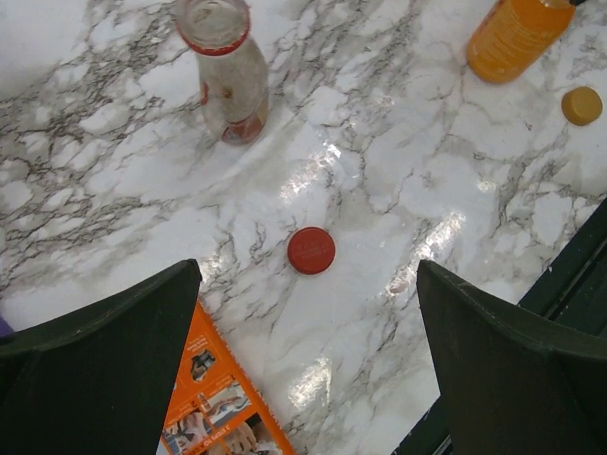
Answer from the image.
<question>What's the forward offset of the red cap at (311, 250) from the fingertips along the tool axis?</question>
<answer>0.110 meters</answer>
